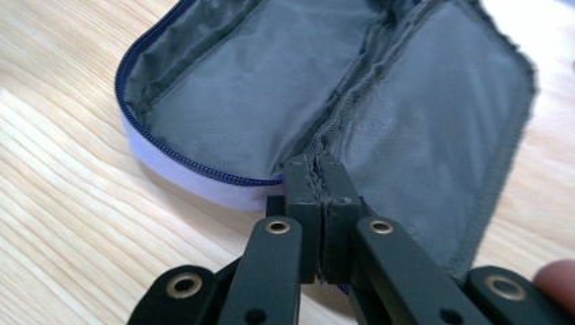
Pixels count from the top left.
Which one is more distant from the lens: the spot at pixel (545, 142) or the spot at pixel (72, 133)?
The spot at pixel (545, 142) sits farther back.
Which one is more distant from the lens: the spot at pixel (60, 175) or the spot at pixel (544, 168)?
The spot at pixel (544, 168) sits farther back.
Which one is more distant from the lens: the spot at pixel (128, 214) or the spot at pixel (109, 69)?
The spot at pixel (109, 69) sits farther back.
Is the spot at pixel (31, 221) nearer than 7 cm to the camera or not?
no
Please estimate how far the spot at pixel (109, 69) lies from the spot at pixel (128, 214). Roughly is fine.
Roughly 11 cm in a straight line.
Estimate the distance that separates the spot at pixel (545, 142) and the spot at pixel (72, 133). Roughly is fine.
Just about 30 cm.
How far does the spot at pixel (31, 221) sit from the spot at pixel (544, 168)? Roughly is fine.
Estimated: 29 cm.
